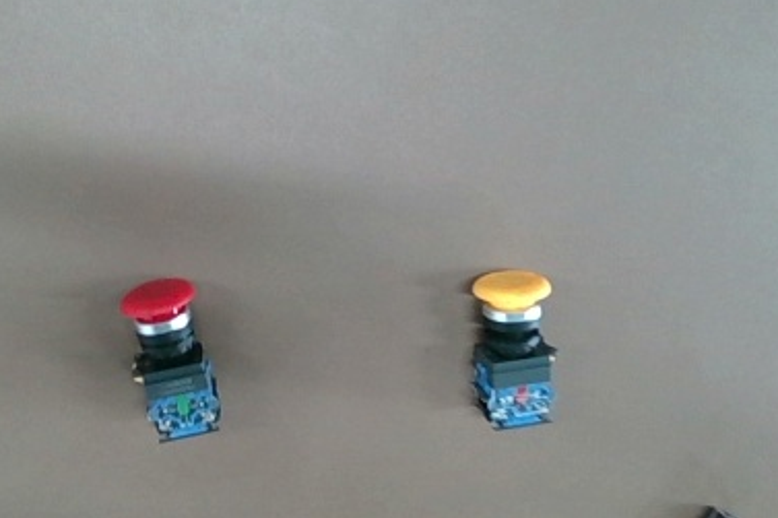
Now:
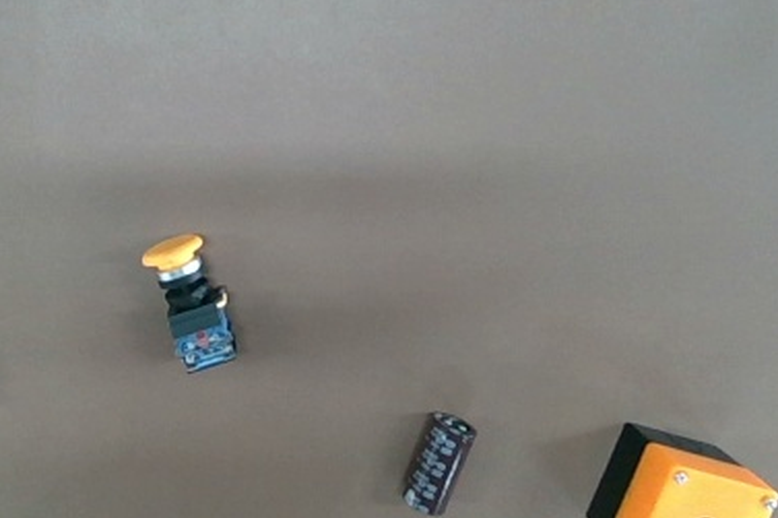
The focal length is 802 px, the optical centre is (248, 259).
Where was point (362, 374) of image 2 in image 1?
[650, 455]
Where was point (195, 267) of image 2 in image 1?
[536, 314]
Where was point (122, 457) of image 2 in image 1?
[369, 509]
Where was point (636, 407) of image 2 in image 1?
out of view
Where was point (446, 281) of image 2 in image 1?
[764, 369]
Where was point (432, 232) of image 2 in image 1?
[766, 314]
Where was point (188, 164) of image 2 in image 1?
[541, 192]
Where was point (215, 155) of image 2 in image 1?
[572, 188]
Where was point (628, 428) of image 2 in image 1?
out of view
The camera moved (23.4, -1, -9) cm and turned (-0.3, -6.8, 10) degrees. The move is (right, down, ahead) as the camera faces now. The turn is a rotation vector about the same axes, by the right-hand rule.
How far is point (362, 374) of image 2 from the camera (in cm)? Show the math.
Same point in image 1: (650, 455)
Lens distortion: small
Without the rotation = (650, 455) rotated by (0.3, 6.8, -10) degrees = (807, 378)
Parallax in x = 807 - 362 = 445 px
Pixels from centre = 807 - 248 = 559 px
Depth = (focal length · move right - pixels from centre · move ahead) / parallax = (802 · 23.4 - 559 · (-9)) / 445 = (18766.8 - (-5031)) / 445 = 23797.8 / 445 = 53.5 cm
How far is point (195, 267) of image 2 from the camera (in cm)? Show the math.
Same point in image 1: (536, 314)
Lens distortion: small
Without the rotation = (536, 314) rotated by (0.3, 6.8, -10) degrees = (653, 250)
Parallax in x = 653 - 195 = 458 px
Pixels from centre = 653 - 248 = 405 px
Depth = (focal length · move right - pixels from centre · move ahead) / parallax = (802 · 23.4 - 405 · (-9)) / 458 = (18766.8 - (-3645)) / 458 = 22411.8 / 458 = 48.9 cm
